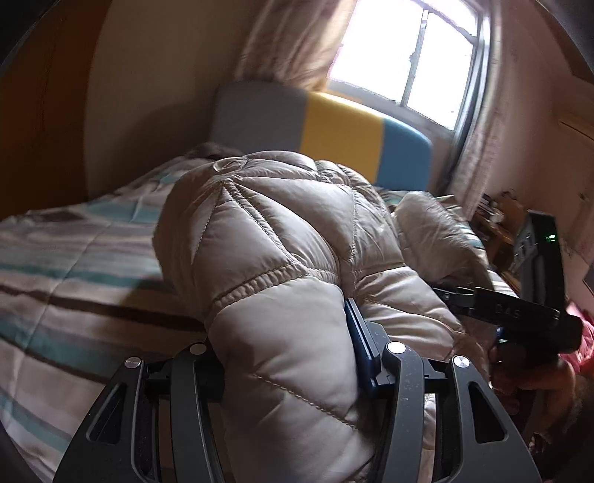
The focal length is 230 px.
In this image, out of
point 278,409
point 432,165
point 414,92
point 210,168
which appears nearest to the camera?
point 278,409

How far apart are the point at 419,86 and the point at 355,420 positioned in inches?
69.04

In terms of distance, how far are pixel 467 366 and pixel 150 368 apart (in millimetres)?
120

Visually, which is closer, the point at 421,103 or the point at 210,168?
the point at 210,168

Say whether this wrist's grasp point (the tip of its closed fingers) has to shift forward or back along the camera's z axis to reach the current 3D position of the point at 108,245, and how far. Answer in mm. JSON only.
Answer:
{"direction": "forward", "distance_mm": 143}

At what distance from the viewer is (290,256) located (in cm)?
10.0

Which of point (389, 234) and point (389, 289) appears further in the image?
point (389, 234)

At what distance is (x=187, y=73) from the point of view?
83.6 centimetres

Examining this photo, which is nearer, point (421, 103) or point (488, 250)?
point (421, 103)

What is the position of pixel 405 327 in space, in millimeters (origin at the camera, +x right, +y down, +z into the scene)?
(61, 43, 116)

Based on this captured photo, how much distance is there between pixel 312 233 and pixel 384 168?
3.459 feet

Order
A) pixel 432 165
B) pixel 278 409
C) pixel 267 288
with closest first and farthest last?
pixel 278 409, pixel 267 288, pixel 432 165

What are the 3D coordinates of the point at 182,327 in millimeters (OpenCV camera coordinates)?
(-118, 79, 207)

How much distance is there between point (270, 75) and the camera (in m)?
0.819

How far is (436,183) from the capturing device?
4.817 ft

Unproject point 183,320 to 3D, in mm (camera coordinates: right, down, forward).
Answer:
(-120, 74, 214)

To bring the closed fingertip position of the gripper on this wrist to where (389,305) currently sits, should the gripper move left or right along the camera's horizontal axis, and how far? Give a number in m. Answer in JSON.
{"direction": "right", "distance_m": 0.054}

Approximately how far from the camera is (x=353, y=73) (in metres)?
1.033

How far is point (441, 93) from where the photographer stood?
3.747 feet

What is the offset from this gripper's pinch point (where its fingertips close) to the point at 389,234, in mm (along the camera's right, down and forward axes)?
(67, -46, 30)

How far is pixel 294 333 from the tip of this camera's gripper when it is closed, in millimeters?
53

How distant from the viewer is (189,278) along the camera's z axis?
0.098 metres

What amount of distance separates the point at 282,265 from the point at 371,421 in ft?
0.242

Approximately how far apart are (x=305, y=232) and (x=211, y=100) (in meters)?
1.212

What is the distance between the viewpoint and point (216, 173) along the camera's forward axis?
125mm

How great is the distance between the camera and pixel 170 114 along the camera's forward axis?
94.6 centimetres
